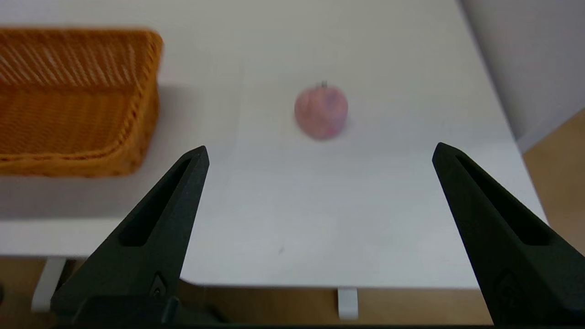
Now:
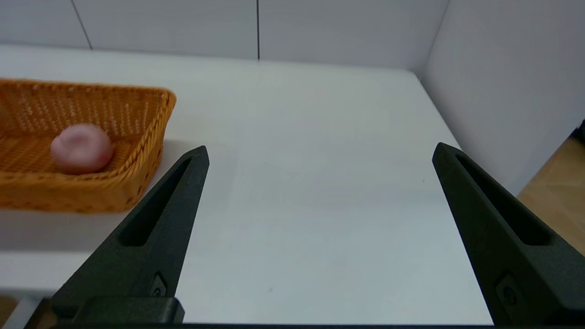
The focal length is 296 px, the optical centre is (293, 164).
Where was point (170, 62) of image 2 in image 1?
out of view
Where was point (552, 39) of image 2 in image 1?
out of view
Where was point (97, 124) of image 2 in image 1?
[82, 73]
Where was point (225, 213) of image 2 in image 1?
[232, 168]
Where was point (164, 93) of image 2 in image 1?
[148, 36]
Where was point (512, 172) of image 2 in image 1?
[542, 109]
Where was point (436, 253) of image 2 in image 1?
[447, 203]
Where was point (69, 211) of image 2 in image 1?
[77, 174]
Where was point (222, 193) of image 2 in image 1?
[227, 146]
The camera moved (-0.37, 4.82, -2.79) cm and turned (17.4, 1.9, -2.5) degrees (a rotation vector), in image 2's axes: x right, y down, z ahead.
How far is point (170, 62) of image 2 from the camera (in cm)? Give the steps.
In image 1: out of view, so can't triangulate
Depth by eye ≈ 68.6 cm
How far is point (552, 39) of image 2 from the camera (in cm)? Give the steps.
In image 1: out of view, so can't triangulate
Depth by eye ≈ 36.7 cm
